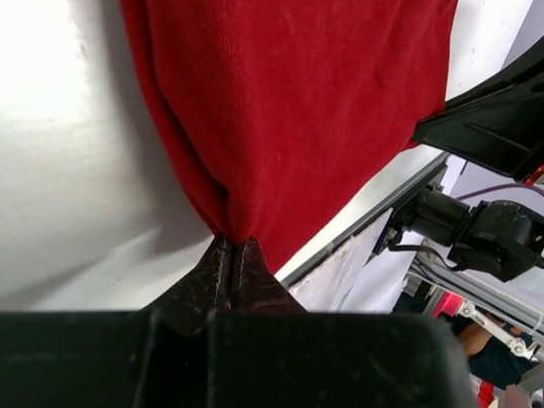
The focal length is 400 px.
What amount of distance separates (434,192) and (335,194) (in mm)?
348

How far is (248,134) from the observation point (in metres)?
0.121

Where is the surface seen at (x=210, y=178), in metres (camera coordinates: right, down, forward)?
(-0.021, -0.009, 0.134)

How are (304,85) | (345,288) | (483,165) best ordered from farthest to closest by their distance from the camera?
(345,288)
(483,165)
(304,85)

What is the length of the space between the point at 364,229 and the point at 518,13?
0.380m

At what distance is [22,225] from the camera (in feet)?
0.352

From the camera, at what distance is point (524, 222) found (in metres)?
0.458

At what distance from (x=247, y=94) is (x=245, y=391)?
98 mm

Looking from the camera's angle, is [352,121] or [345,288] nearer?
[352,121]

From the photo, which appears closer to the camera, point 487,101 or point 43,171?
point 43,171

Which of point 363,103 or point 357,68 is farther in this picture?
point 363,103

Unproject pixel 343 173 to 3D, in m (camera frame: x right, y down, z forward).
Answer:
(0.040, -0.017, 0.225)

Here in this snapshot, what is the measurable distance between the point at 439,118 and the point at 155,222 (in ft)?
0.718

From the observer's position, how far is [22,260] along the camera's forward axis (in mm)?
113

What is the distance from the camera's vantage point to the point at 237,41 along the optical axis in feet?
0.355

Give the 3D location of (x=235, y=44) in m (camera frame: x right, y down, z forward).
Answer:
(-0.010, -0.044, 0.108)

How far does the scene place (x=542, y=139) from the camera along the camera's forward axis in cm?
27.3

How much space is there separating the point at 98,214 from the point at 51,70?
1.95 inches

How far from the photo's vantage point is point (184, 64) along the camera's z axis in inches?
4.32

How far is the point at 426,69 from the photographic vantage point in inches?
10.33

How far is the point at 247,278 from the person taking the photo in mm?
100

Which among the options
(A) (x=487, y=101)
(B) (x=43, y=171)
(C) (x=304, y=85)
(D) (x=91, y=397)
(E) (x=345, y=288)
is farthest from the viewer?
(E) (x=345, y=288)

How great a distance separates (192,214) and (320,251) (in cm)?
18.5
